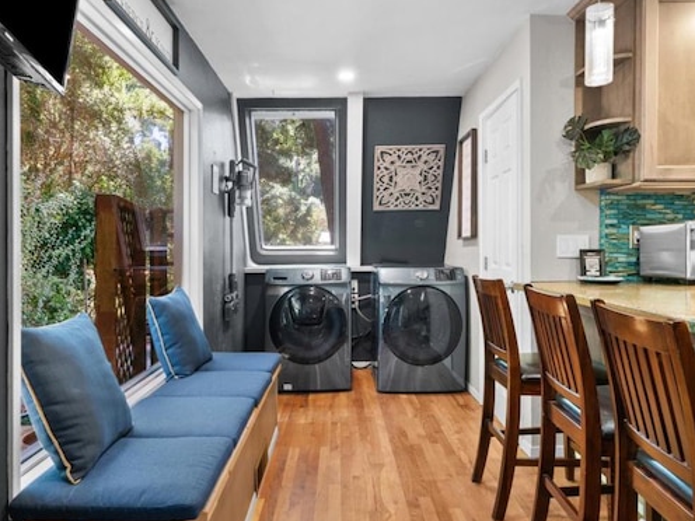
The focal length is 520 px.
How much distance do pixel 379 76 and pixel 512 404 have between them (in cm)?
266

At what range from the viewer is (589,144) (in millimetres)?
2615

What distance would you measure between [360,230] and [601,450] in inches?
130

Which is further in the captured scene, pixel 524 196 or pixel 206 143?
pixel 206 143

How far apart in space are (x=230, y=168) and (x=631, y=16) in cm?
277

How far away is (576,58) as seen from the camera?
279cm

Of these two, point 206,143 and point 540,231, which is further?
point 206,143

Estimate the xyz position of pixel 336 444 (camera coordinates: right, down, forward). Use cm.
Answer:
(-6, 108, 303)

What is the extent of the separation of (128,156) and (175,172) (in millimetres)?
676

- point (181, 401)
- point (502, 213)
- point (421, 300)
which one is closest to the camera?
point (181, 401)

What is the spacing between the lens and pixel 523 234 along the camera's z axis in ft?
9.44

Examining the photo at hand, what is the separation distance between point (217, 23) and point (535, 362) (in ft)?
8.16

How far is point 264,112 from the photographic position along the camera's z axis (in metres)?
4.51

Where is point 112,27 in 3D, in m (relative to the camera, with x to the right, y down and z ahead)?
(-0.92, -0.91, 2.11)

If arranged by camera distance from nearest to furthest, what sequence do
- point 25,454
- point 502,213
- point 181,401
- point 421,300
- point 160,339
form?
point 25,454 → point 181,401 → point 160,339 → point 502,213 → point 421,300

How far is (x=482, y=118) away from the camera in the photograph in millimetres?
3677

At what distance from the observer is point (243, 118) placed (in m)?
4.47

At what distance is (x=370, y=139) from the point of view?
14.6ft

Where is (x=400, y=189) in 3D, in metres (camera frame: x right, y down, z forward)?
(0.46, -0.61, 4.53)

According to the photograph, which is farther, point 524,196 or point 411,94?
point 411,94

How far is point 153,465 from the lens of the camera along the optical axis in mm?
1479

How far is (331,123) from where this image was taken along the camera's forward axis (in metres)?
4.58

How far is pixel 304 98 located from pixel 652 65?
2.69 m
